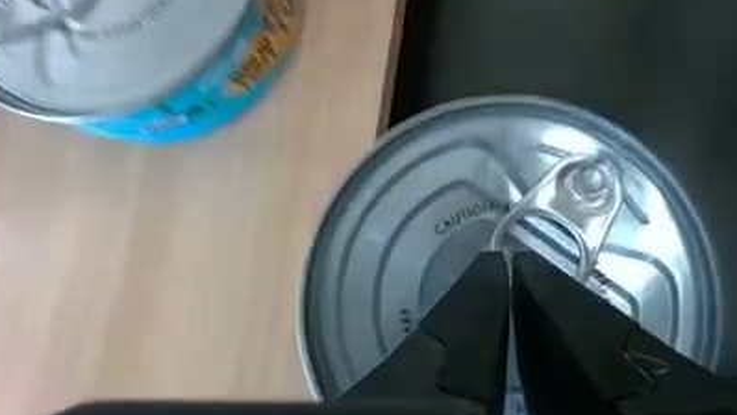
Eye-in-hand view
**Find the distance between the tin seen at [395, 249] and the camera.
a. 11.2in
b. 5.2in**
b. 5.2in

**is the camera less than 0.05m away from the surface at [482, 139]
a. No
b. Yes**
a. No

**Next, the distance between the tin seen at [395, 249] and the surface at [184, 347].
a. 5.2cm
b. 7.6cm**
b. 7.6cm

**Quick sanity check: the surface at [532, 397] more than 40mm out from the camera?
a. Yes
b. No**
a. Yes

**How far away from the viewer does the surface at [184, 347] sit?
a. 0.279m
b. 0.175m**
b. 0.175m

